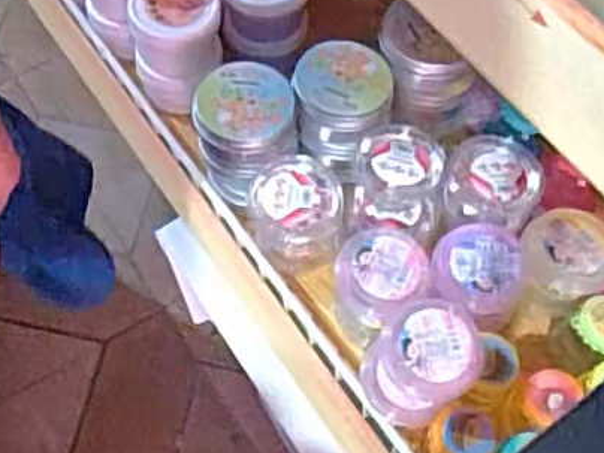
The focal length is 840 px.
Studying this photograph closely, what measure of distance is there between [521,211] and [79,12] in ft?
1.27

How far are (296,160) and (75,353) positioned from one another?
26.8cm

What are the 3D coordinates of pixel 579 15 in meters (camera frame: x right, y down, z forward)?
(0.072, -0.055, 0.224)

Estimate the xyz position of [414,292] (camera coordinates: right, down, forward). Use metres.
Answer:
(0.068, 0.039, 0.516)

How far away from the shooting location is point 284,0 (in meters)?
0.61

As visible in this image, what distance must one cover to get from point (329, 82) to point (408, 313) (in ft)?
0.56

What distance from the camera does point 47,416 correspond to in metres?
0.66

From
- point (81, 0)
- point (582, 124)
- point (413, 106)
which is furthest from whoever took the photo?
point (81, 0)

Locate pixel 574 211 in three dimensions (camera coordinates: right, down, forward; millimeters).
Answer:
(174, -10, 552)

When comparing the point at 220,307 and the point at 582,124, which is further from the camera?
the point at 220,307

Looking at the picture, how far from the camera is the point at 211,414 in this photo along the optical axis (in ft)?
2.21

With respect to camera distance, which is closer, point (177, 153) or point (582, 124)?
point (582, 124)

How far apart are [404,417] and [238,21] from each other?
1.018 feet

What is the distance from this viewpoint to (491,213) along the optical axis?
0.55m

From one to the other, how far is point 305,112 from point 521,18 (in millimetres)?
337

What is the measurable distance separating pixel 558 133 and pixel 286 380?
415 millimetres

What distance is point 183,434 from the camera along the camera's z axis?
664mm

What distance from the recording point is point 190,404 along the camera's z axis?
67.5 cm

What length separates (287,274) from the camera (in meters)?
0.59

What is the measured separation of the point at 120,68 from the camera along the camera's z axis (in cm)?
66.3

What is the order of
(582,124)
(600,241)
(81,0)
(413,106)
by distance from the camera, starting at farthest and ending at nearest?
1. (81,0)
2. (413,106)
3. (600,241)
4. (582,124)

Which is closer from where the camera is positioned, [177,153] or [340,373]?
[340,373]

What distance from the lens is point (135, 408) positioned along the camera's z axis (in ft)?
2.19
